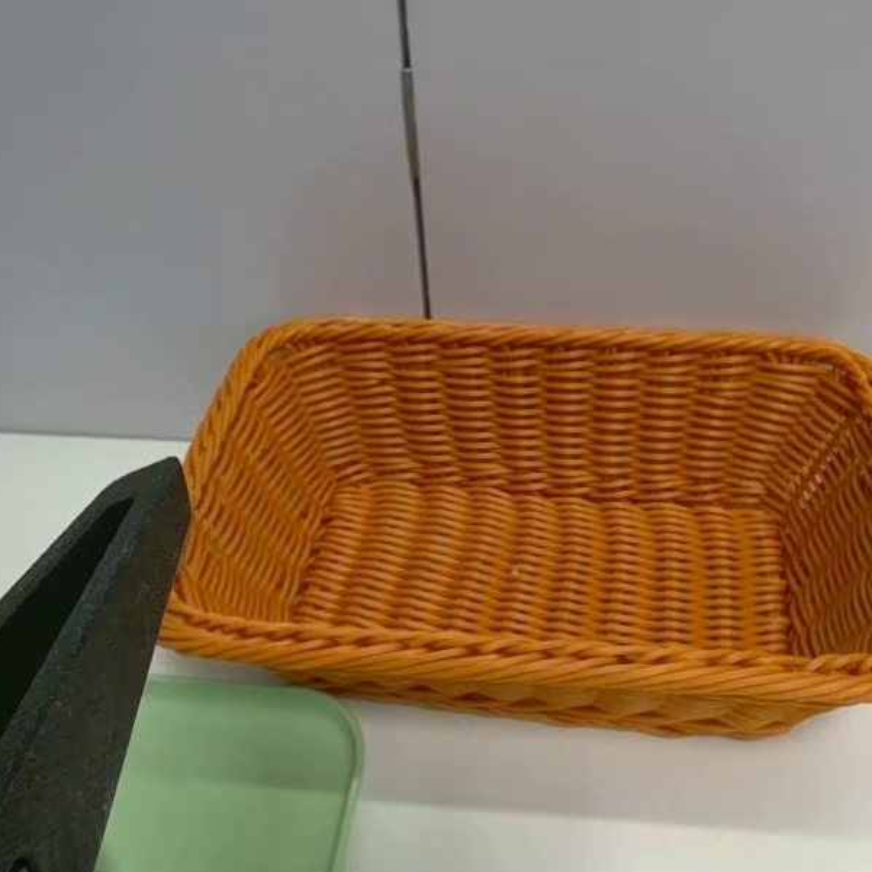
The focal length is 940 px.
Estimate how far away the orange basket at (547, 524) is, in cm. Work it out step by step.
Real size ≈ 18.2 cm
Edge pixels: (552, 722), (566, 329)
Size in pixels = √((566 − 552)² + (722 − 329)²) = 393 px
Depth = focal length × real size / size in pixels = 940 × 18.2 / 393 = 43.5 cm
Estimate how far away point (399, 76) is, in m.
0.379
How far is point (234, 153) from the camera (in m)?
0.412
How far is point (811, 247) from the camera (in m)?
0.413
